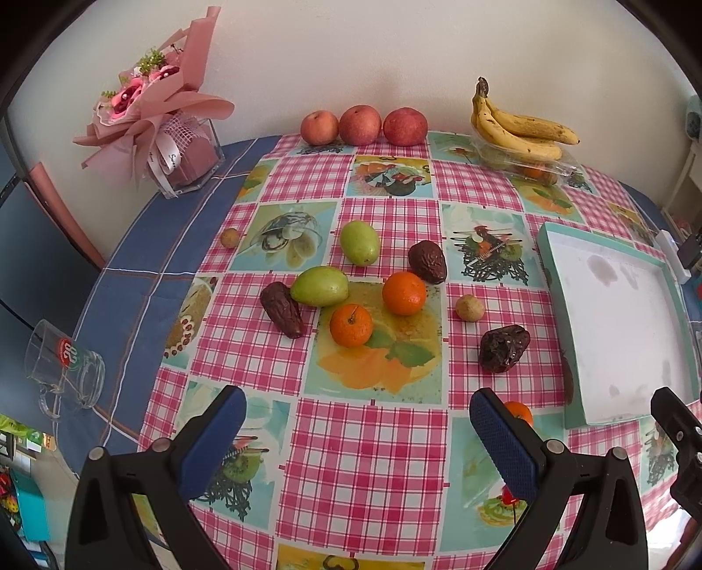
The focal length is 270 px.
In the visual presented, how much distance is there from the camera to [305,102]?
0.415m

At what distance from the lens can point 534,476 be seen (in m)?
0.053

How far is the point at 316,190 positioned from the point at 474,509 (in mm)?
395

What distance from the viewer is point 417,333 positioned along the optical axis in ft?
0.762

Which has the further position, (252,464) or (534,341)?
(534,341)

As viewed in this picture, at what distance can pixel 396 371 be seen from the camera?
21.6 cm

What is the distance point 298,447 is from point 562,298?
0.892ft

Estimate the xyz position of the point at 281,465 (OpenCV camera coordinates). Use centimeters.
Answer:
(-5.8, 12.4, 18.1)

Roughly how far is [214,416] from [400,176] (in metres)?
0.359

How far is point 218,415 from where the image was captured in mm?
79

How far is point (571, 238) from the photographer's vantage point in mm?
252

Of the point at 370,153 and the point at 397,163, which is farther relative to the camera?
the point at 370,153

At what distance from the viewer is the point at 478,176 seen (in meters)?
0.339

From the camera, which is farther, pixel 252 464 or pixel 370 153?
pixel 370 153

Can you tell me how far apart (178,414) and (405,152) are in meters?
0.483

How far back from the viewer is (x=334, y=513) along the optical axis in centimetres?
15.8

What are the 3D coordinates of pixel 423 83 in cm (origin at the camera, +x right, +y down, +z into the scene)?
(12.5, -41.4, 35.4)

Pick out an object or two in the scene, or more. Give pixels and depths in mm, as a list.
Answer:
- table (132, 281): 306 mm
- wrinkled date (503, 347): 186 mm
- small tan fruit (470, 307): 217 mm
